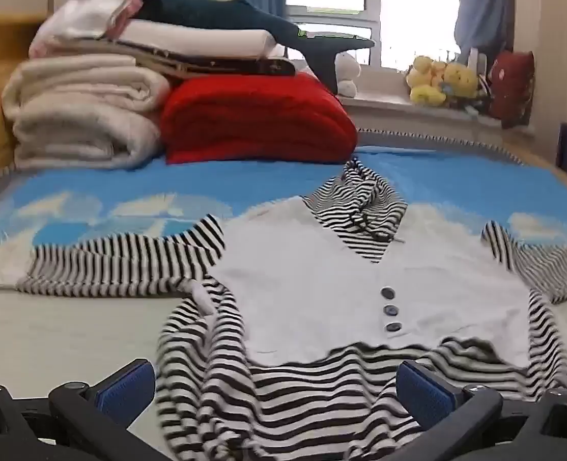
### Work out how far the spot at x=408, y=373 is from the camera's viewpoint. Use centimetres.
The spot at x=408, y=373 sits about 12.2 cm away.

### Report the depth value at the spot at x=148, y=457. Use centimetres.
Maybe 5.9 cm.

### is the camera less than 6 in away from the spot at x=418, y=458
Yes.

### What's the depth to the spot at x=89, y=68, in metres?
0.825 m.

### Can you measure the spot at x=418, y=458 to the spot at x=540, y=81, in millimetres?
About 2008 mm apart.

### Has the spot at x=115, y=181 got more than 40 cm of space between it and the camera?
Yes.

